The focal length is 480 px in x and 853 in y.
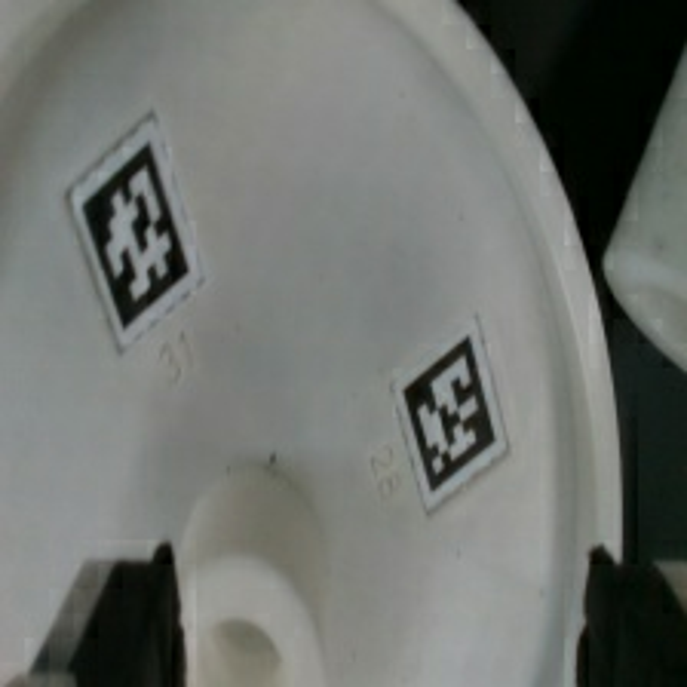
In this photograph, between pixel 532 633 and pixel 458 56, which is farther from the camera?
pixel 532 633

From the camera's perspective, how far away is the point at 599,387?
0.417 ft

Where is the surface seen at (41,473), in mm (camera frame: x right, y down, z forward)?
(-84, 21, 132)

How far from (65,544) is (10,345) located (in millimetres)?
34

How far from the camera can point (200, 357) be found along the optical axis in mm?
130

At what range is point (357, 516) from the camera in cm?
13.9

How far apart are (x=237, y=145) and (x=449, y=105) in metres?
0.053

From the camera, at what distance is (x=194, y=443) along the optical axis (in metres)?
0.133

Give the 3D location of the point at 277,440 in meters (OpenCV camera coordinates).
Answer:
(-0.020, 0.016, 0.134)

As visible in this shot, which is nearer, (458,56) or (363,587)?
(458,56)

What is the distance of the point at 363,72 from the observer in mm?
119

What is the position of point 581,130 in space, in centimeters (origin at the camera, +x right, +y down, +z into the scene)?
(6.1, -3.1, 12.8)

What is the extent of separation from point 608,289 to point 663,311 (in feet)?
0.046

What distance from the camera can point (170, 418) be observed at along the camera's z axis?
132 millimetres

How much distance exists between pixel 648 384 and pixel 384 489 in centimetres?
7.9

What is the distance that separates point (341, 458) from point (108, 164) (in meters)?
0.074

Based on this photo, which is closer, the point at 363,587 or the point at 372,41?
the point at 372,41

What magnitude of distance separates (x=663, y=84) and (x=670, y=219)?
1.49 inches

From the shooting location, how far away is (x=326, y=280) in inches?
5.03

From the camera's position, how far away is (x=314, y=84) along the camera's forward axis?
12.0cm

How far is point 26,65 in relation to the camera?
0.116 metres
